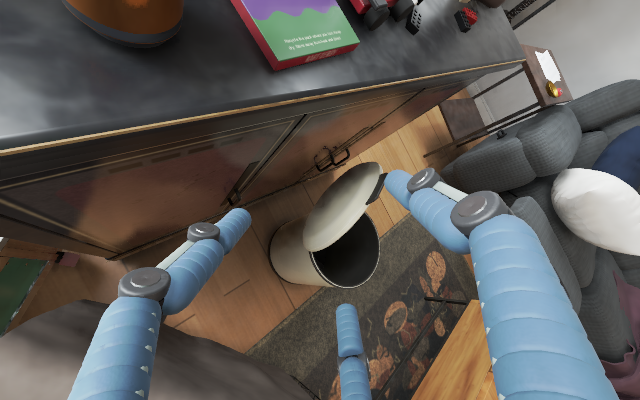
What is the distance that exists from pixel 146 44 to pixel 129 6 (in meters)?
0.027

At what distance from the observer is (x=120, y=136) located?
0.144 metres

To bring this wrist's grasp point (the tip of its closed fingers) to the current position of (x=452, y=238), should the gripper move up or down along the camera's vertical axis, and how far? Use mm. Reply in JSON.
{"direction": "up", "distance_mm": 18}

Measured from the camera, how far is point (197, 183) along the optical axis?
0.369 metres

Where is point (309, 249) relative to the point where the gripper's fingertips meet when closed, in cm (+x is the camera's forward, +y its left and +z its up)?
(35.8, 2.7, -7.4)

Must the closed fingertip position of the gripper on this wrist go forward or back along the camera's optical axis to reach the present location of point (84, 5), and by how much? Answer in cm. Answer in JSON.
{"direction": "back", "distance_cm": 4.2}

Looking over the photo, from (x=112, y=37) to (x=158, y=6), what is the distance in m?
0.034

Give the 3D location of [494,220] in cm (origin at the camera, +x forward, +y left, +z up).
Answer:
(6.7, -4.7, -0.6)

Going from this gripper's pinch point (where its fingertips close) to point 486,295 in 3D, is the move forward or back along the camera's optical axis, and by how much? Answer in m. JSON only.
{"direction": "back", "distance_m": 0.109}

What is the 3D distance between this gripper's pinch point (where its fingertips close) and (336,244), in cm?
81.8

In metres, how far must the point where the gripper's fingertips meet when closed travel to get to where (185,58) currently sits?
0.158

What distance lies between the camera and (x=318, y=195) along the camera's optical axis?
1115mm

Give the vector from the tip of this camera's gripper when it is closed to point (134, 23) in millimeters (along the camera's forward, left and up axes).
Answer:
(-32, 103, 124)

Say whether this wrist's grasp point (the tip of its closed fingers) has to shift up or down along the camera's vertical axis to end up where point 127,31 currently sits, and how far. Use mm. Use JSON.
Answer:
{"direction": "up", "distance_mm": 122}

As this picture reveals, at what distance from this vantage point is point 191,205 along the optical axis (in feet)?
1.612

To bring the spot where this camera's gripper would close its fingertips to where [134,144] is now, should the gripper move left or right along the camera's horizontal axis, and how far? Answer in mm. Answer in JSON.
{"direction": "left", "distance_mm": 121}

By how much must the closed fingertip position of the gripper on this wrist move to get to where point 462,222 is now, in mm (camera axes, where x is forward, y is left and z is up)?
(-90, -37, 23)

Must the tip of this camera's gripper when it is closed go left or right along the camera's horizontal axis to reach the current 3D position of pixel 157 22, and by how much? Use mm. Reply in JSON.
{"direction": "left", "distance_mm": 95}

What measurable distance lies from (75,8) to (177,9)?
4.7 cm

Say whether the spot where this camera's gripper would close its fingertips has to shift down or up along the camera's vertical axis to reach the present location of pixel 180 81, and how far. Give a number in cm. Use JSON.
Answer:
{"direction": "up", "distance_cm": 10.7}
